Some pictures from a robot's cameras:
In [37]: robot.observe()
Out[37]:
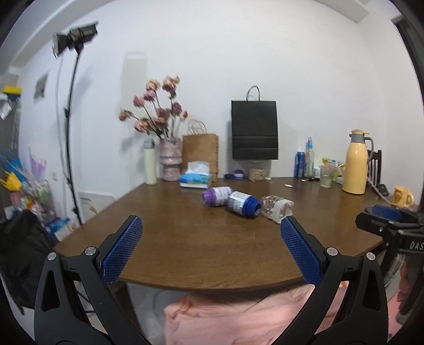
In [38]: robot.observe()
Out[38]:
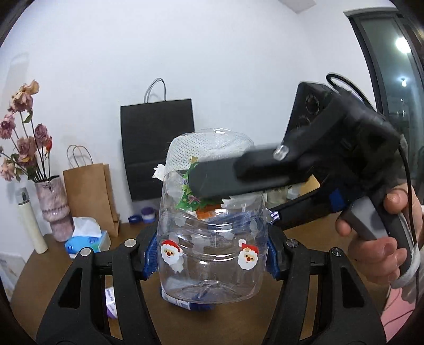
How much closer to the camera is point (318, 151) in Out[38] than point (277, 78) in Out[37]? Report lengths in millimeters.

809

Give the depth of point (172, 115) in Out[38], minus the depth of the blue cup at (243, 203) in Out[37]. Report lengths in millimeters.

69

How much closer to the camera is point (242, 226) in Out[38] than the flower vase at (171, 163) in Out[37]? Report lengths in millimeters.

796

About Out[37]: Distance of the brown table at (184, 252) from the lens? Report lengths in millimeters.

302

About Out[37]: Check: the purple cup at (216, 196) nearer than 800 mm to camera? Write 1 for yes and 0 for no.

1

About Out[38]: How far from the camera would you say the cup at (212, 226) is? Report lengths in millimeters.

72

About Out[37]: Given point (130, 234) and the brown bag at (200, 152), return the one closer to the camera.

point (130, 234)

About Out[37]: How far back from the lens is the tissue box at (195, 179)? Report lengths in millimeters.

748

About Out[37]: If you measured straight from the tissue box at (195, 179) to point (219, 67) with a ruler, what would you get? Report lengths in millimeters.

701

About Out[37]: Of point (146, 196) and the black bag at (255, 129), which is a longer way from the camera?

black bag at (255, 129)

